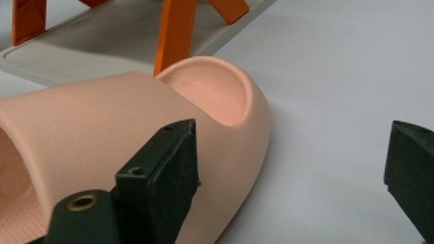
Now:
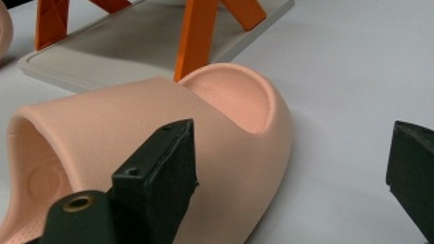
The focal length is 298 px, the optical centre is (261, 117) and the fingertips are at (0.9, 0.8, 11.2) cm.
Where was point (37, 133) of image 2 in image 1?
[0, 129]
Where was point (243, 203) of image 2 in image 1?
[218, 195]
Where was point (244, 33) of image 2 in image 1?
[226, 26]
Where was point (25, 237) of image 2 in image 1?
out of view
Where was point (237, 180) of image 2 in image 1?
[212, 172]
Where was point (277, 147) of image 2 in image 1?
[254, 139]
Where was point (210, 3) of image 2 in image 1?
out of view
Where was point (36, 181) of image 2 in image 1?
[4, 179]
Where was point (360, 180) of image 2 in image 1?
[343, 173]
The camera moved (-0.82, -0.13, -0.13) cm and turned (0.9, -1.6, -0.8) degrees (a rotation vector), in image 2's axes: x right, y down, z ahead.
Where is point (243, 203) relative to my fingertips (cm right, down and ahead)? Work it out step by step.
In image 1: (218, 195)
Lens distortion: small
Corrected for the turn = (218, 195) rotated by (-0.9, 1.6, 0.8) degrees = (225, 199)
Parallax in x = 225 - 243 = -18 px
Pixels from centre = 225 - 261 = -36 px
Depth = (focal length × move right - pixels from centre × move ahead) / parallax = (298 × (-0.82) - (-36) × (-0.13)) / (-18) = (-244.36 - 4.68) / (-18) = -249.04 / (-18) = 13.8 cm
Right of the camera = (x - centre x) × depth / focal length = (243 - 261) × 13.8 / 298 = -0.8 cm
Down from the camera = (y - centre y) × depth / focal length = (203 - 117) × 13.8 / 298 = 4.0 cm
From the fingertips = (right, down, depth) - fingertips = (-0.8, 4.0, 13.8) - (0.9, 0.8, 11.2) = (-1.7, 3.2, 2.6) cm
Would closing now pinch that exact spot? no
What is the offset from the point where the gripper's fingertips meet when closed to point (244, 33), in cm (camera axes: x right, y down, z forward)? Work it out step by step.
In image 1: (226, 26)
Lens distortion: small
Corrected for the turn = (226, 26) rotated by (-0.9, 1.6, 0.8) degrees = (236, 31)
Parallax in x = 236 - 244 = -8 px, too small to triangulate
Depth ≈ 31.2 cm
Right of the camera = (x - centre x) × depth / focal length = (244 - 261) × 31.2 / 298 = -1.8 cm
Down from the camera = (y - centre y) × depth / focal length = (33 - 117) × 31.2 / 298 = -8.8 cm
From the fingertips = (right, down, depth) - fingertips = (-1.8, -8.8, 31.2) - (0.9, 0.8, 11.2) = (-2.7, -9.6, 20.0) cm
Would closing now pinch that exact spot? no
